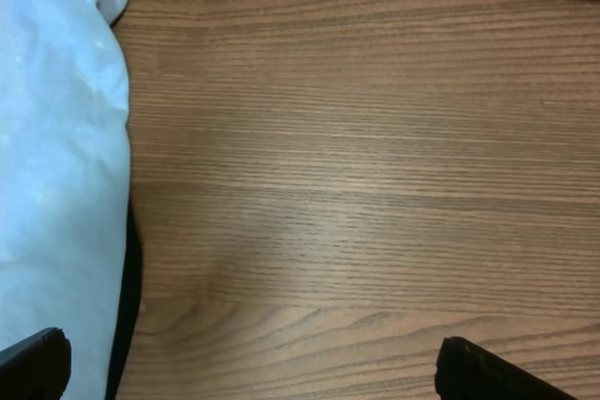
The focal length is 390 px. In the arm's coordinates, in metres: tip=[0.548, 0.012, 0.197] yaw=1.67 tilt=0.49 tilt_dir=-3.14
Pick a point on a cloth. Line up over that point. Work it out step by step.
Cloth: at (1, 152)
Where the gripper would land: (239, 267)
Offset right in the picture: about -0.163 m
Offset up in the picture: about 0.079 m
Picture right, in the arm's axes = (cos(yaw), sin(yaw)) = (cos(1.67), sin(1.67)) = (-0.099, 0.995)
Picture up, in the arm's axes = (-sin(yaw), cos(yaw)) = (-0.995, -0.099)
Move = offset right * picture right + offset up * picture up = -0.163 * (-0.099, 0.995) + 0.079 * (-0.995, -0.099) = (-0.062, -0.170) m
Goal = tip + move = (0.548, 0.012) + (-0.062, -0.170) = (0.486, -0.158) m
Distance to move = sqrt((-0.062)^2 + (-0.170)^2) = 0.181 m
Lined up before the move (within 0.02 m)? 0.181 >= 0.02, so no
